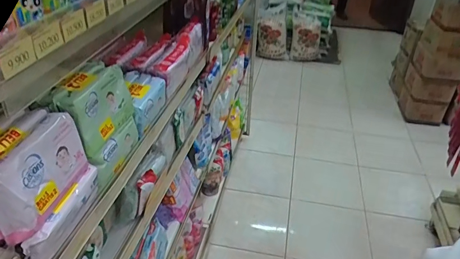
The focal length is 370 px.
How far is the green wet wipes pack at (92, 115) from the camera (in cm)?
61.6
